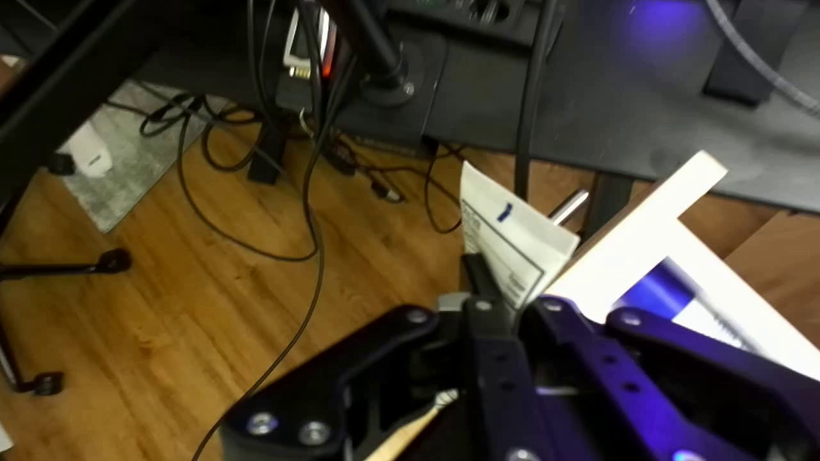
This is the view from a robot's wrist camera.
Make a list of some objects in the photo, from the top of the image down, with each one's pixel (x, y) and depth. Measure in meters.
gray rug: [138, 162], 1.362 m
black office chair: [116, 260], 1.307 m
blue marker: [660, 292], 0.304 m

